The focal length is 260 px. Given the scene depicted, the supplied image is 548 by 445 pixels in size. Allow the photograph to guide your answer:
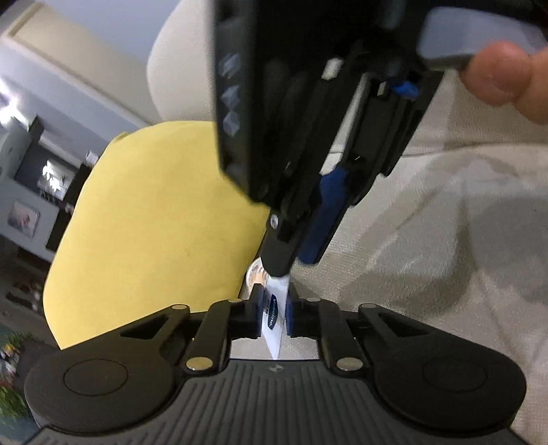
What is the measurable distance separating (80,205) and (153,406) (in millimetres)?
396

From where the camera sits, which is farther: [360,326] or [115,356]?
[360,326]

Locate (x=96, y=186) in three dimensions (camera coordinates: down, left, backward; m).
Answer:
(-0.068, 0.274, -0.312)

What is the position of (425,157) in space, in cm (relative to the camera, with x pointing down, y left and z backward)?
(-4.8, -9.7, -14.6)

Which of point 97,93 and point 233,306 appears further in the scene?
point 97,93

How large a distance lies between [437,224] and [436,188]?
2.4 cm

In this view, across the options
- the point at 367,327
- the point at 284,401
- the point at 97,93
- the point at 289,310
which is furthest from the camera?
the point at 97,93

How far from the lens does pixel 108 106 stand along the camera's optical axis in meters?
1.239

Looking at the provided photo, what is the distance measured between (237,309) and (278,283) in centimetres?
2.9

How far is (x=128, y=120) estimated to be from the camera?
52.43 inches

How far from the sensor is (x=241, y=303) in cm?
10.5

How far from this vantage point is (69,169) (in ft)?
8.893

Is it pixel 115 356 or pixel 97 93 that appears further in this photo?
pixel 97 93

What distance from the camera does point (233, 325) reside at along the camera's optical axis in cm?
9.5

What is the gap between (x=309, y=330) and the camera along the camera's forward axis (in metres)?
0.099

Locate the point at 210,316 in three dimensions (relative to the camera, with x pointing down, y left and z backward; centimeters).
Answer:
(3.1, 2.5, -8.8)

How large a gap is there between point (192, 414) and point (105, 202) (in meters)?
0.343

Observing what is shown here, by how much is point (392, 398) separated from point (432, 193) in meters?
0.124

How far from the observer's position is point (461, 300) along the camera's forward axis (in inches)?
3.75

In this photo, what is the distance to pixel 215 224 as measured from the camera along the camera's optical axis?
270 mm

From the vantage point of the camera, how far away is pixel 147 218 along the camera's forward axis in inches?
11.00

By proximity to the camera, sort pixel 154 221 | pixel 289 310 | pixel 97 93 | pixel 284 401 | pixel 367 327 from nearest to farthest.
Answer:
pixel 284 401 < pixel 367 327 < pixel 289 310 < pixel 154 221 < pixel 97 93

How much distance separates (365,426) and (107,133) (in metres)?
1.801
